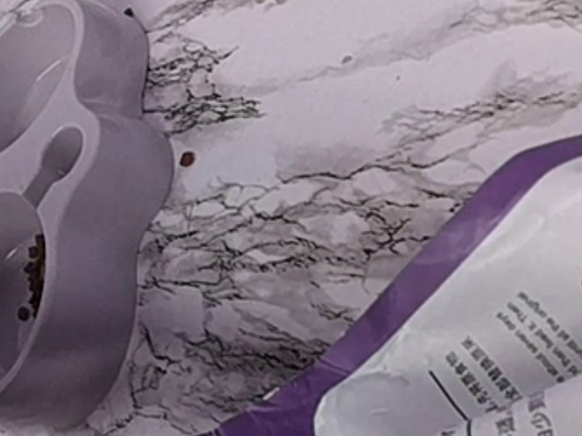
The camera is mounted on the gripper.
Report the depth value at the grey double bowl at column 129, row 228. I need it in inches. 13.0 inches
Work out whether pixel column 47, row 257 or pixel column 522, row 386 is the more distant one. pixel column 47, row 257
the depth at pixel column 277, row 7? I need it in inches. 14.1 inches
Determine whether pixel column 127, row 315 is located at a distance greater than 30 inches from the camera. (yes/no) no
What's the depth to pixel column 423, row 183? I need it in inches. 10.8 inches
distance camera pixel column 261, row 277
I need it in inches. 11.6 inches
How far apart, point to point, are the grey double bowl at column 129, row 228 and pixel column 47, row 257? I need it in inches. 2.0 inches
